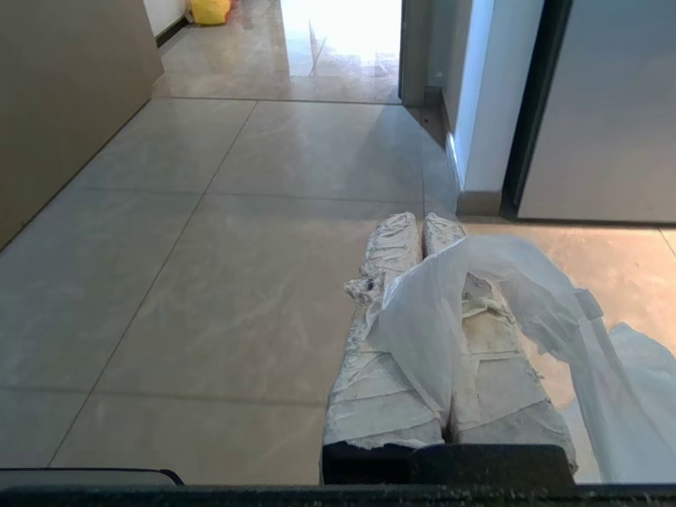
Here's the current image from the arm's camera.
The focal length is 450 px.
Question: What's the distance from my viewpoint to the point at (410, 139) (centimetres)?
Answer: Maybe 151.3 cm.

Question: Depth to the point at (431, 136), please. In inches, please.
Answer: That's 60.1 in.

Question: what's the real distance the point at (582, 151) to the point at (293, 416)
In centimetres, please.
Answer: approx 84.7 cm

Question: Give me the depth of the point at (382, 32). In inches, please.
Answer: The point at (382, 32) sits about 93.6 in away.

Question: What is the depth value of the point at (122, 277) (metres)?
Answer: Approximately 1.081 m.

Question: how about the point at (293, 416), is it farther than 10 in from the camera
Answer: Yes.

